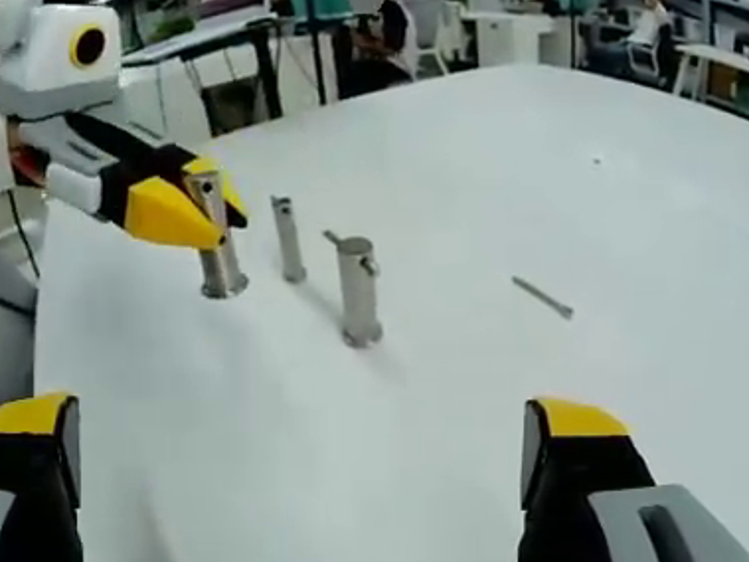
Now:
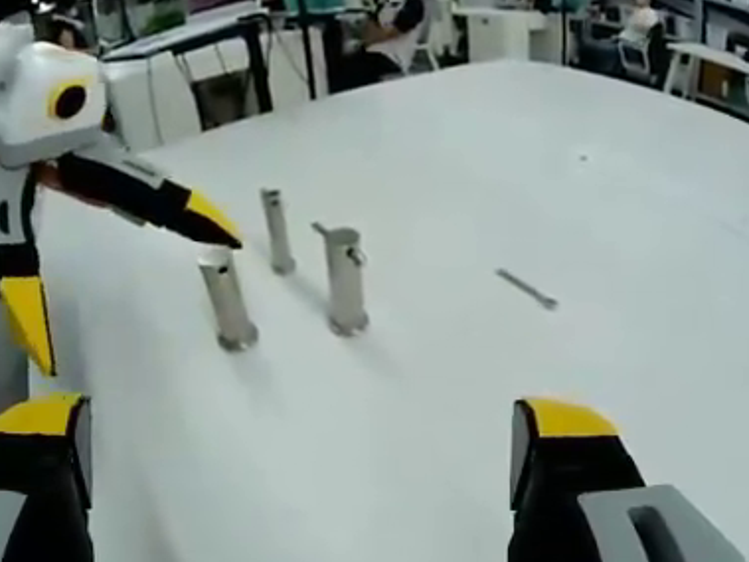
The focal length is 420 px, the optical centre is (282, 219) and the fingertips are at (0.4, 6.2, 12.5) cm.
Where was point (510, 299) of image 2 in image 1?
[525, 307]
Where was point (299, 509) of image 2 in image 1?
[307, 520]
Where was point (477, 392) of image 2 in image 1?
[490, 402]
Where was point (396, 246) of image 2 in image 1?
[408, 255]
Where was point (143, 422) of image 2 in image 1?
[148, 429]
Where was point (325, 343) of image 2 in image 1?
[337, 353]
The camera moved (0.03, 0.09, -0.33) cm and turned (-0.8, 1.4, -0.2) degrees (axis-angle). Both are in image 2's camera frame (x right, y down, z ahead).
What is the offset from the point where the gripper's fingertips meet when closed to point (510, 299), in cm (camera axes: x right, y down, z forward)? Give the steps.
Same point in image 1: (525, 307)
Lens distortion: too large to triangulate
Depth ≈ 24.6 cm
Right of the camera ≈ 15.1 cm
Down from the camera ≈ 5.3 cm
From the fingertips = (right, down, depth) - fingertips = (15.1, 5.3, 24.6) - (0.4, 6.2, 12.5) = (14.7, -0.9, 12.1) cm
If I closed now, would that point be between the fingertips? no
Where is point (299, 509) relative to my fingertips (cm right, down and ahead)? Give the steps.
Same point in image 1: (307, 520)
Lens distortion: too large to triangulate
Depth ≈ 15.5 cm
Right of the camera ≈ 0.8 cm
Down from the camera ≈ 13.0 cm
From the fingertips = (right, down, depth) - fingertips = (0.8, 13.0, 15.5) - (0.4, 6.2, 12.5) = (0.4, 6.8, 3.0) cm
If I closed now, would that point be between the fingertips? no
